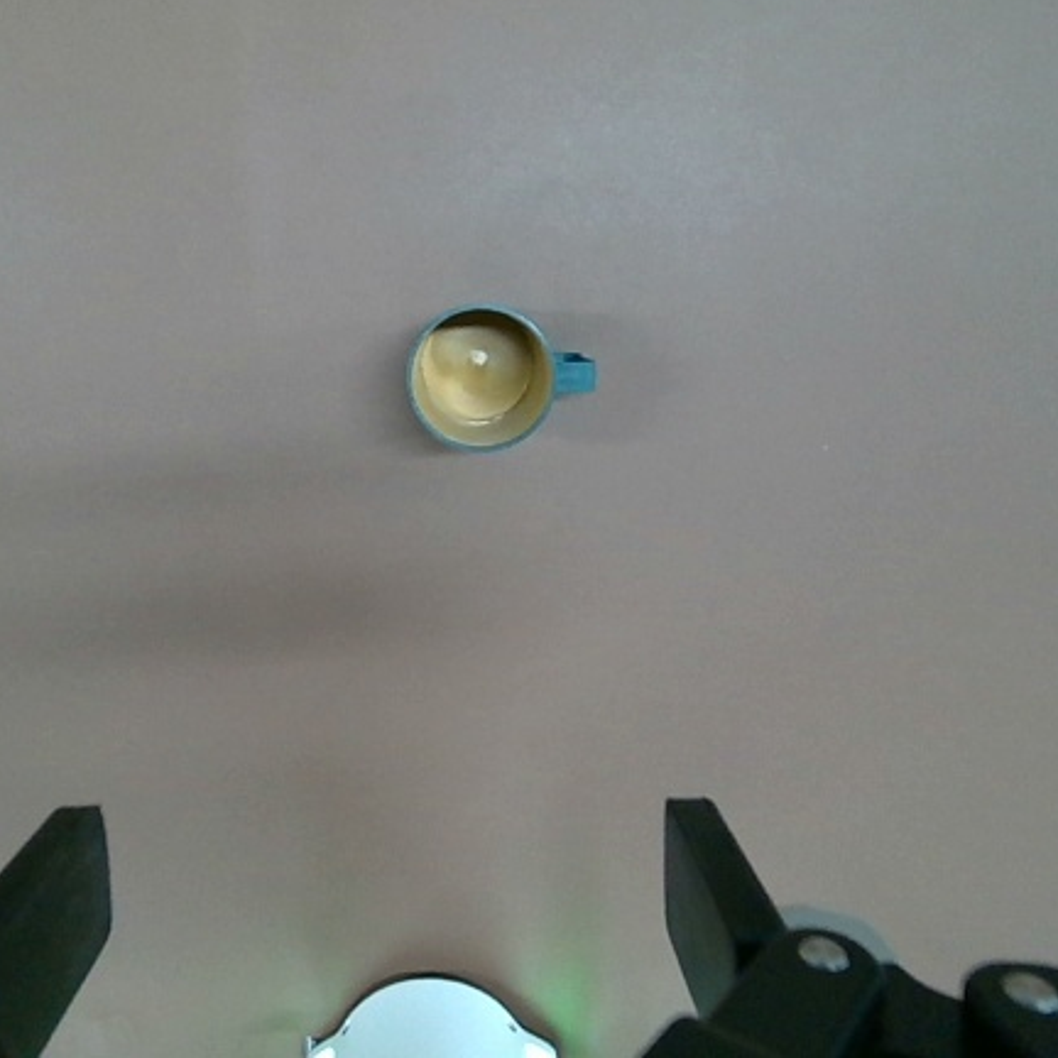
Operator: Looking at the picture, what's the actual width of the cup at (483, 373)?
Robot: ~3.6 inches
